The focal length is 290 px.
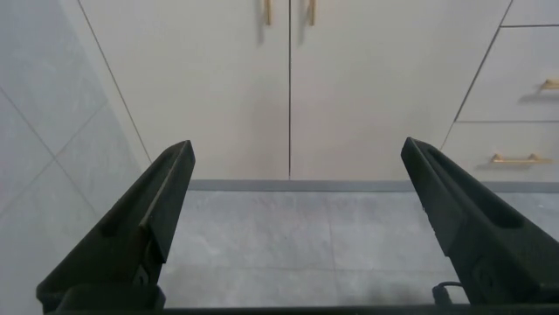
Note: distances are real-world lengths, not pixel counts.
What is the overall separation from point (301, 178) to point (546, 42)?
2.039 feet

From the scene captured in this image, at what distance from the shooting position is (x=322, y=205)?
2.976 ft

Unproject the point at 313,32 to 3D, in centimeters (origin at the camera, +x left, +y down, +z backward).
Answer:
(-6.9, -25.7, -55.7)

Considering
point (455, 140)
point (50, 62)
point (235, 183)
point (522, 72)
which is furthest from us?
point (235, 183)

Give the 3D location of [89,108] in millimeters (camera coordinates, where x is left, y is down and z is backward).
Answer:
(413, -120, -613)

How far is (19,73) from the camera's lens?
1.508ft

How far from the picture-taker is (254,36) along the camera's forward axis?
1.857 ft

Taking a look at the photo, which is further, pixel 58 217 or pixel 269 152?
pixel 269 152

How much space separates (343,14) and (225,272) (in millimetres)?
669

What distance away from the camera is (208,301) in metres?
0.701

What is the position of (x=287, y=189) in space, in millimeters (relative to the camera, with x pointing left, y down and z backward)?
(-32, 89, -946)

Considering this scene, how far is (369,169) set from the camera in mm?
808

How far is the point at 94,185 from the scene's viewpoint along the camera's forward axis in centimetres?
63.8

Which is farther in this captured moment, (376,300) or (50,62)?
(376,300)

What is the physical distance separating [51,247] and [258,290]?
455mm

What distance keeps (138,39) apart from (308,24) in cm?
34.9

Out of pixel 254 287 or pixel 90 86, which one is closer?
pixel 90 86

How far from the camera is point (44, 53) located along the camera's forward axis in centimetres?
50.3

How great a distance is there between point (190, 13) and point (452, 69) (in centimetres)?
55.1

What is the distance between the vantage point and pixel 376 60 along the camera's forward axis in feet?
1.937

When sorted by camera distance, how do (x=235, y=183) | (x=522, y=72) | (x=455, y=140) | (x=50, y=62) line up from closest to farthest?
(x=50, y=62) < (x=522, y=72) < (x=455, y=140) < (x=235, y=183)

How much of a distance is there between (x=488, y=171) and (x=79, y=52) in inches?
42.02

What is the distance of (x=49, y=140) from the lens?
0.519 metres
